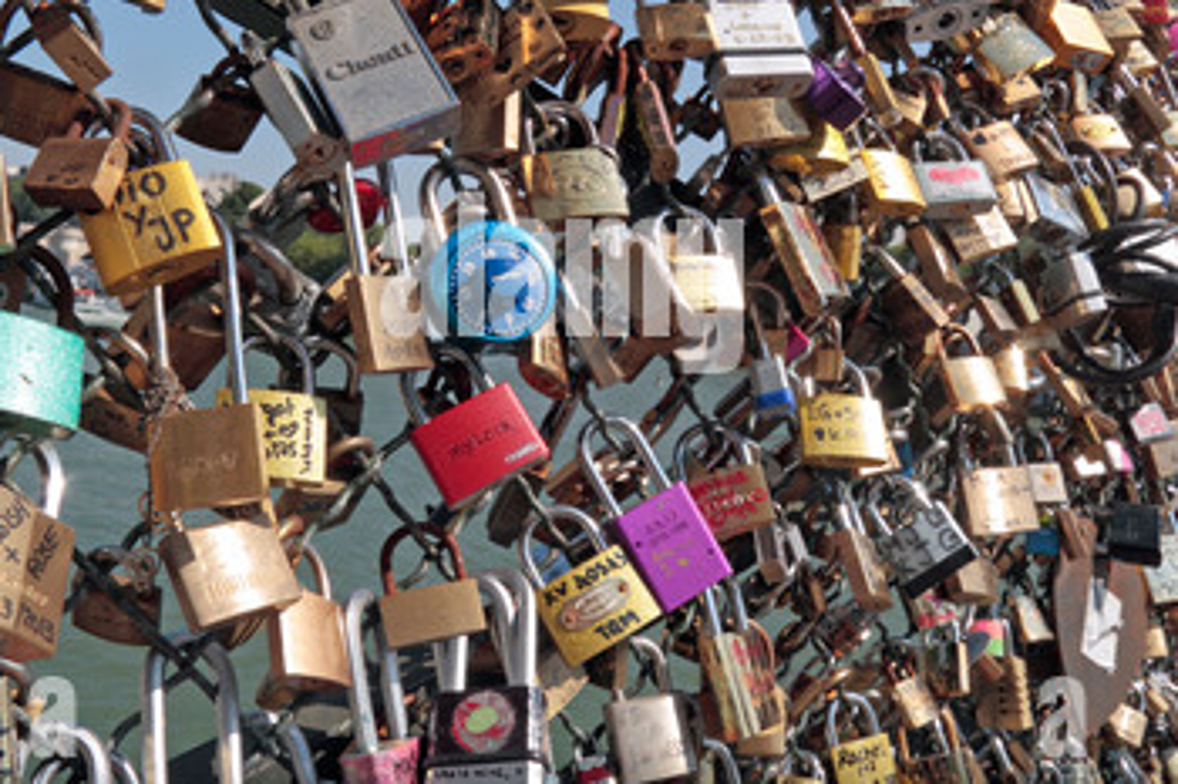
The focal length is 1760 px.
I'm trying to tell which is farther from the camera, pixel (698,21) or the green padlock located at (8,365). Pixel (698,21)
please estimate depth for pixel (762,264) 0.843 metres
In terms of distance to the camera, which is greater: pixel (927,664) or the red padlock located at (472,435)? Pixel (927,664)
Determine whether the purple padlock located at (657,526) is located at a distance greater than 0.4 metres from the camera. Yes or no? Yes
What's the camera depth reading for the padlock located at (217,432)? 0.557 metres
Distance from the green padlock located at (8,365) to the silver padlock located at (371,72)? 0.162 metres
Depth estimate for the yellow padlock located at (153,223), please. 0.558 metres
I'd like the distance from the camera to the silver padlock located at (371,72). 0.602 metres
